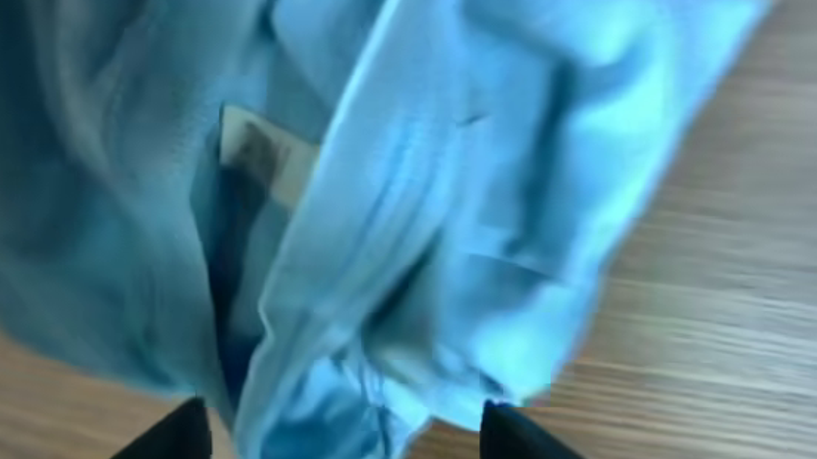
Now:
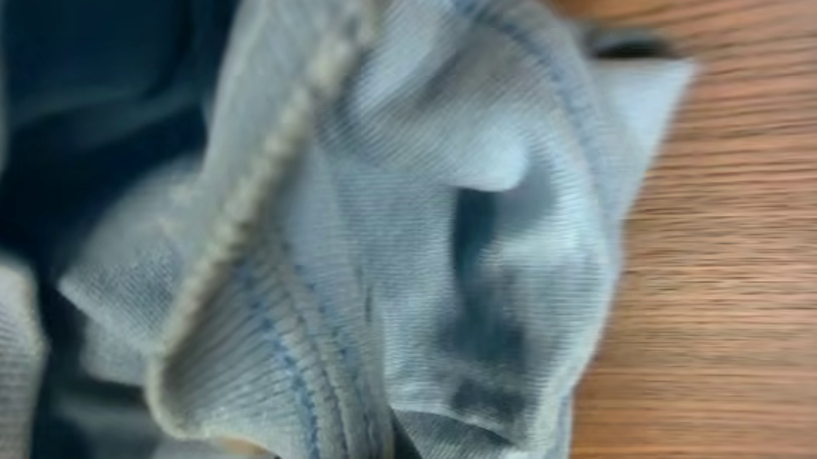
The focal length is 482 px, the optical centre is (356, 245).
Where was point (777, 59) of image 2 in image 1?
out of view
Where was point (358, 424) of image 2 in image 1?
moved
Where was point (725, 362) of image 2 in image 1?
out of view
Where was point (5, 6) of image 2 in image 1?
out of view
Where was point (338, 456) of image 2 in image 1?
moved
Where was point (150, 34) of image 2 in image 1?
out of view
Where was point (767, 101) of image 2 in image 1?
out of view
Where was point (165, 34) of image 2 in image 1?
out of view
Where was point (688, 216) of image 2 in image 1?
out of view
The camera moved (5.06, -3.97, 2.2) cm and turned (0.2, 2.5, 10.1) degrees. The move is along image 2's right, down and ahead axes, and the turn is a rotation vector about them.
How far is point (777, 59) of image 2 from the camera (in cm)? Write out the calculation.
In image 1: out of view, so can't triangulate
Estimated depth ≈ 9.4 cm
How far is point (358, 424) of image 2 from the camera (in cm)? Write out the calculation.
In image 1: it moved, so can't triangulate
Estimated depth ≈ 7.7 cm
